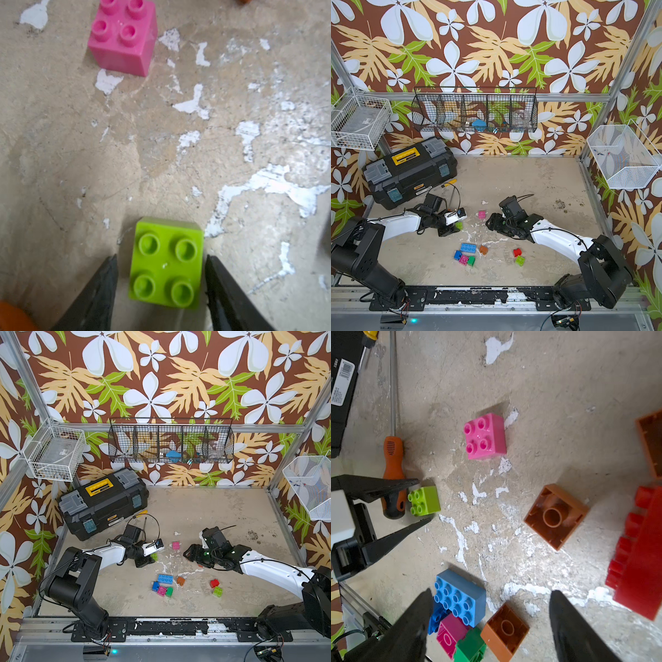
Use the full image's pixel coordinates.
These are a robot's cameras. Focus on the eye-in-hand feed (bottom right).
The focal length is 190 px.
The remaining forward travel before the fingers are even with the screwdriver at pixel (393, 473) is 181 millimetres.
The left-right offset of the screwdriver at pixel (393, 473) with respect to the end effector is 136 millimetres left.
